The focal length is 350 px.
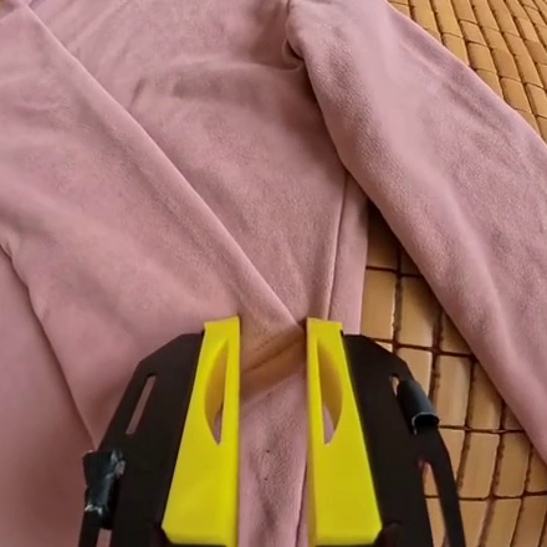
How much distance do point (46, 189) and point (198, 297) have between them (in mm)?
136

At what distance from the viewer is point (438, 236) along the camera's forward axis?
171mm

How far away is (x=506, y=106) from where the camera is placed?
207 mm

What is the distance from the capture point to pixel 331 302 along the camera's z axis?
0.173 metres

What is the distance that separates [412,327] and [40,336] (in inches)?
8.46

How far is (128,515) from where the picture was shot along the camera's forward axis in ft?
0.178

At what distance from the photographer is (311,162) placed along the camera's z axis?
0.197 m

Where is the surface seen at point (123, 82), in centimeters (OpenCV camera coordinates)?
(-11.6, -15.3, 24.1)

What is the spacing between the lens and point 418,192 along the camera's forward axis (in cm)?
17.7

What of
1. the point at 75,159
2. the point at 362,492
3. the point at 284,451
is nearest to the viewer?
the point at 362,492

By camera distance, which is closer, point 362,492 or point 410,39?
point 362,492

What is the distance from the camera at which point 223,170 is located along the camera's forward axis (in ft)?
0.657

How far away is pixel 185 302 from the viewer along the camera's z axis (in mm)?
173

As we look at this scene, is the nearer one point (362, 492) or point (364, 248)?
point (362, 492)

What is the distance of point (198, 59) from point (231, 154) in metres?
0.105

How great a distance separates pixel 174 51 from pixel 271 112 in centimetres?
11.6

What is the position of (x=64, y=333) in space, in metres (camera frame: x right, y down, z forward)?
(-0.117, 0.031, 0.173)

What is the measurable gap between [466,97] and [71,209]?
272 millimetres

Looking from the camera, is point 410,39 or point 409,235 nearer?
point 409,235

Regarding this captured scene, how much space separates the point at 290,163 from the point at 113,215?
107 mm

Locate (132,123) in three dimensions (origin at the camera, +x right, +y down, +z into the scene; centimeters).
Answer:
(-9.4, -10.3, 21.7)

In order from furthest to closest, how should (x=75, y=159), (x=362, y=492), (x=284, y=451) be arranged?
(x=75, y=159), (x=284, y=451), (x=362, y=492)

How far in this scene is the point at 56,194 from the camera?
200mm
